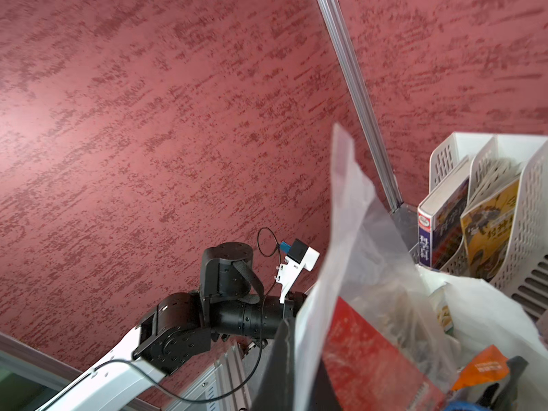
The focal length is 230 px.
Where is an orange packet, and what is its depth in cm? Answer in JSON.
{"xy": [486, 369], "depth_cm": 24.9}
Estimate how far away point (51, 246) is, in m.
0.488
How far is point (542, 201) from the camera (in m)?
0.437
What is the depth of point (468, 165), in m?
0.470
